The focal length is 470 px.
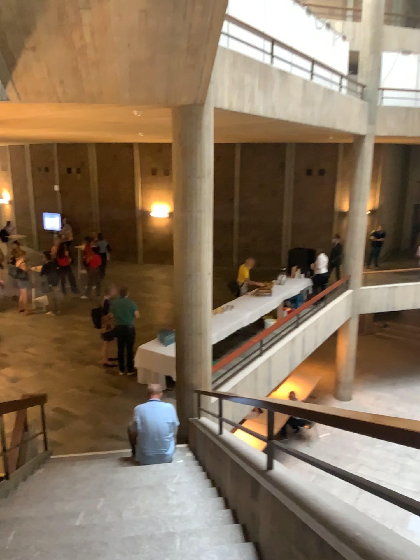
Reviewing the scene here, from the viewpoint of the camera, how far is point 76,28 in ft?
14.2

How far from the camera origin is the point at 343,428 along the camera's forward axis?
1603 millimetres

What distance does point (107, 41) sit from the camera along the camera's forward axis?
176 inches

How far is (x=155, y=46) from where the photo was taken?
4.53 m

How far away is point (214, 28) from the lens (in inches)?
177

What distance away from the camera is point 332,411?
1.73 m

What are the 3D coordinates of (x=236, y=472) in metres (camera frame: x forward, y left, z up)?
(3.28, -0.19, -1.39)

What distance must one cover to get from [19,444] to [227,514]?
253 cm

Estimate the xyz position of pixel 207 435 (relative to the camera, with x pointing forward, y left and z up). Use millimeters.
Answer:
(4477, 13, -1541)

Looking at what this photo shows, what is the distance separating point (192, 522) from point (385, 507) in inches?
70.9

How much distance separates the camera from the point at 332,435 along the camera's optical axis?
2359mm

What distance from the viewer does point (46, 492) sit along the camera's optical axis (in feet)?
13.7

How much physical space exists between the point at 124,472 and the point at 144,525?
164cm

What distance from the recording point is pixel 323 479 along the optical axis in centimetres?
231

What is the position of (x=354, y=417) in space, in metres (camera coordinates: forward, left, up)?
(1.54, -0.48, -0.47)
